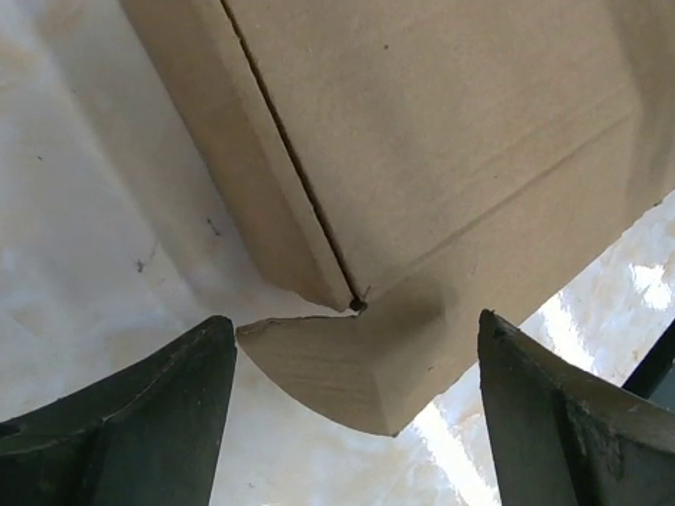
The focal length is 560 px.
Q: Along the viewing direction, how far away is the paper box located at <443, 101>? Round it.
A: 14cm
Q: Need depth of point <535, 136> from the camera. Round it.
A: 16cm
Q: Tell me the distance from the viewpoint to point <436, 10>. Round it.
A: 14cm
